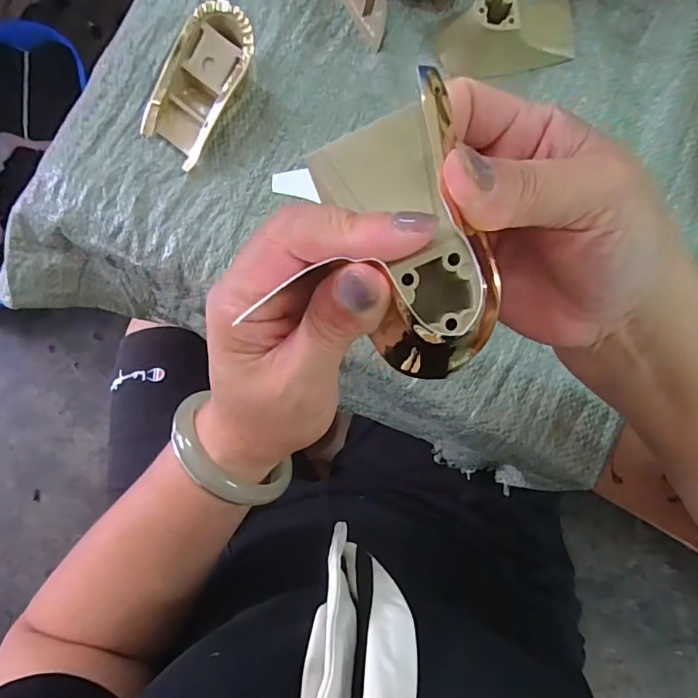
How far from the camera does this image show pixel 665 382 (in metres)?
0.213

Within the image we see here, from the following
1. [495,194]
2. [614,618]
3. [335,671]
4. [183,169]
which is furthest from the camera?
[614,618]

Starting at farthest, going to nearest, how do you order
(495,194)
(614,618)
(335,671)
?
(614,618) > (335,671) > (495,194)

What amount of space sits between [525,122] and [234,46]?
0.687 feet

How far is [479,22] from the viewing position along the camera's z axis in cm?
31.3

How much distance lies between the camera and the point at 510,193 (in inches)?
6.26

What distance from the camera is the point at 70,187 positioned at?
1.055 ft

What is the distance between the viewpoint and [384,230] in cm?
14.1

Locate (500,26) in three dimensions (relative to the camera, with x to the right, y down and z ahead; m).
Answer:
(0.091, -0.194, 0.315)

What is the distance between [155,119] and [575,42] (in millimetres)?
277

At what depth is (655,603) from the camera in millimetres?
970

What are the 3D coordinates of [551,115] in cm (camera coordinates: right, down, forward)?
(7.1, -8.1, 18.0)

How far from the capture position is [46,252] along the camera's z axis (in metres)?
0.350

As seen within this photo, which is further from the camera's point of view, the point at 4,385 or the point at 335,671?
the point at 4,385

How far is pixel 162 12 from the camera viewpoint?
0.331 m

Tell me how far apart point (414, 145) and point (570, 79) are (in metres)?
0.241

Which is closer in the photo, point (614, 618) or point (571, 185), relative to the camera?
point (571, 185)

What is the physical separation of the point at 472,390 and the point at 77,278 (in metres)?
0.310

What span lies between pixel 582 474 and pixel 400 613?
168 millimetres

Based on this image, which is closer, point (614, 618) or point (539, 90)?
point (539, 90)

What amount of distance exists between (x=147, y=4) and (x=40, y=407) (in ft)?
3.067

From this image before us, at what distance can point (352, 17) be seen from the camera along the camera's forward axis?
0.338m

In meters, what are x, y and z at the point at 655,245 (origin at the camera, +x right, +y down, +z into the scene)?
(0.105, -0.034, 0.175)
